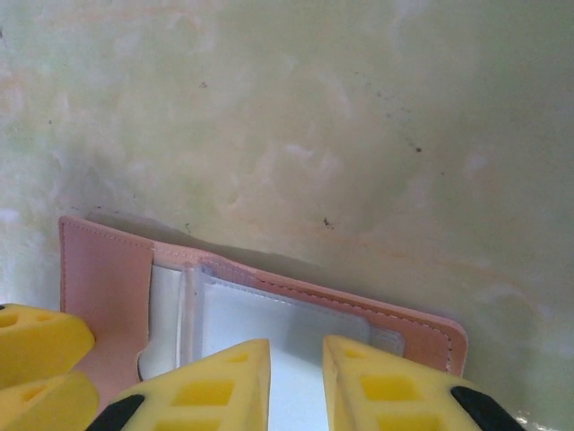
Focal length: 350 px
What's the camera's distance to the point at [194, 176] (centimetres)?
Approximately 12 centimetres
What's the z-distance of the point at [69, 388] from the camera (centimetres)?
Approximately 10 centimetres
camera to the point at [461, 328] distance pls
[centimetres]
Approximately 8 centimetres
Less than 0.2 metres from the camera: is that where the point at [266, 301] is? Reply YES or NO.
YES
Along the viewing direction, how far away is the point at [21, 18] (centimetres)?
Approximately 15 centimetres
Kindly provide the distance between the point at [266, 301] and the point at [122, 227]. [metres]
Approximately 0.07 metres
